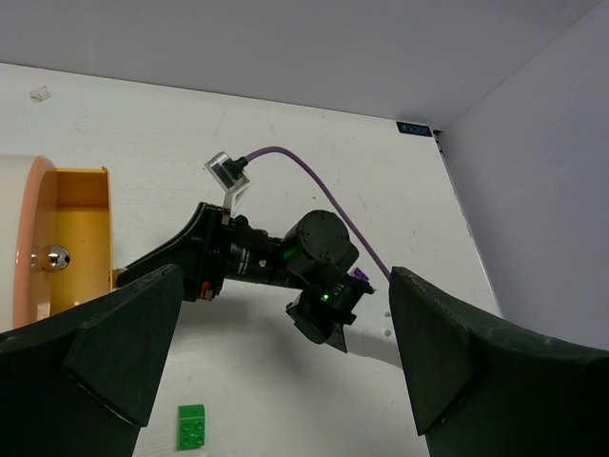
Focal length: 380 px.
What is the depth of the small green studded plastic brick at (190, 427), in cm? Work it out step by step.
Actual size ≈ 3.1 cm
Opposite edges: (178, 427), (204, 427)
Size in the image = 204 - 178 = 26 px
Depth = focal length · actual size / size in the image = 380 · 3.1 / 26 = 45.3 cm
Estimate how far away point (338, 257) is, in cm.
37.6
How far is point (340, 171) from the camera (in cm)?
75.7
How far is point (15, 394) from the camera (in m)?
0.064
